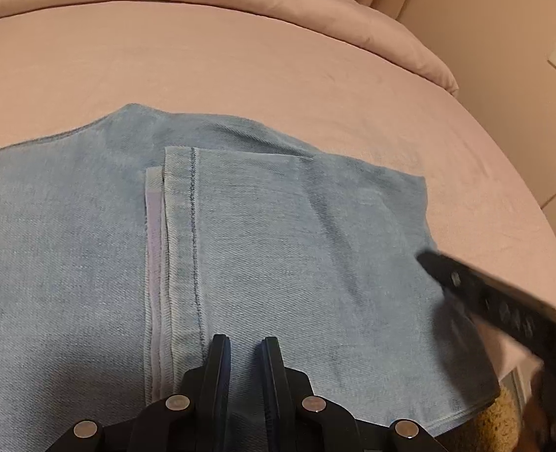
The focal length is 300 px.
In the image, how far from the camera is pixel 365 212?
0.599 ft

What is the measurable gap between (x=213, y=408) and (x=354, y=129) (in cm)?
25.4

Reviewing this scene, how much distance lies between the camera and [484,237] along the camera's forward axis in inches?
9.64

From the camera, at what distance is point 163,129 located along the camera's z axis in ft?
0.541

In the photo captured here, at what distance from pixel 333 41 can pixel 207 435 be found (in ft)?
1.995

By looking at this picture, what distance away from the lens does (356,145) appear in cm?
24.3

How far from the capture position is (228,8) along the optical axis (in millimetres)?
469

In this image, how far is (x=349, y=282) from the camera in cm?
14.9

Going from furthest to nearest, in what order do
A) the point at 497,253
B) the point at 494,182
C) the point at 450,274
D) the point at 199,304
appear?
the point at 494,182
the point at 497,253
the point at 450,274
the point at 199,304

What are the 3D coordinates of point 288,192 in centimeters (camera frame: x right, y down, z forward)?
(0.6, -1.8, 16.7)

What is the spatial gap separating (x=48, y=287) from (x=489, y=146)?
0.675 metres

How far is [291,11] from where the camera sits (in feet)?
1.749

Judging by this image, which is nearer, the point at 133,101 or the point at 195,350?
the point at 195,350

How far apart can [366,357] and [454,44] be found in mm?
1430

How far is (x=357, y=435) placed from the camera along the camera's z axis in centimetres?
5.8

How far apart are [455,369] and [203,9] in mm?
578

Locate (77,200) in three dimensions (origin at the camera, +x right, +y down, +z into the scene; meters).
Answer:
(-0.091, -0.015, 0.119)

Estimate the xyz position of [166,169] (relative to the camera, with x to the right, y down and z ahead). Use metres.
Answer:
(-0.055, -0.029, 0.145)

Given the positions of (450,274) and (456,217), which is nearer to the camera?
(450,274)

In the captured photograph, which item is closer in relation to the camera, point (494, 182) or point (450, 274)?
point (450, 274)

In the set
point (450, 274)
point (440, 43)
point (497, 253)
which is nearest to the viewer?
point (450, 274)

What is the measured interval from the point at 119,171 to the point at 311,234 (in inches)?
4.07

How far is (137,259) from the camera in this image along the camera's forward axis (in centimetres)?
11.6
